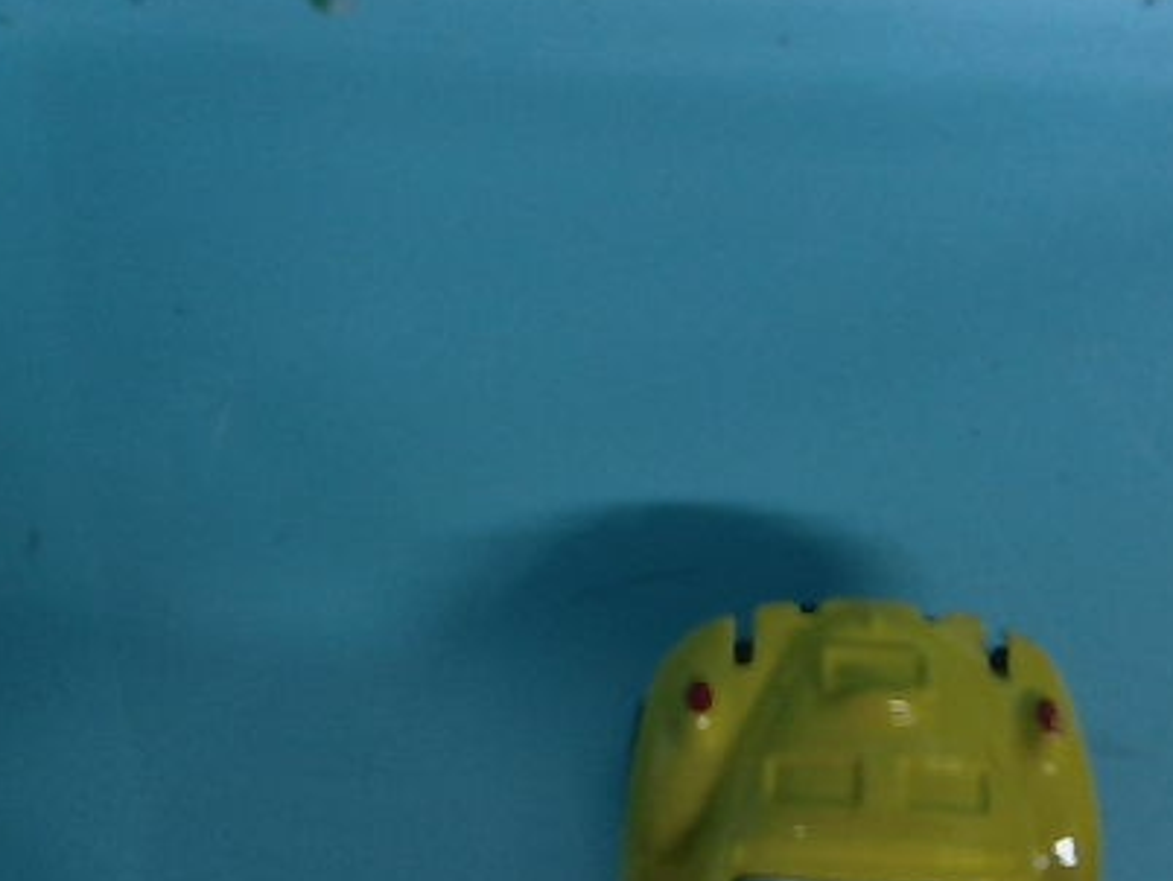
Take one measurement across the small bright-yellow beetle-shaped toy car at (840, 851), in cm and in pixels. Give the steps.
Actual size ≈ 4.3 cm
Edge pixels: (625, 851), (1101, 851)
Size in pixels = 1101 − 625 = 476 px
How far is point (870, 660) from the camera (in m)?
0.123
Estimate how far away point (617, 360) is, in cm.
15.2
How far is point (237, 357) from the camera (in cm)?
15.4
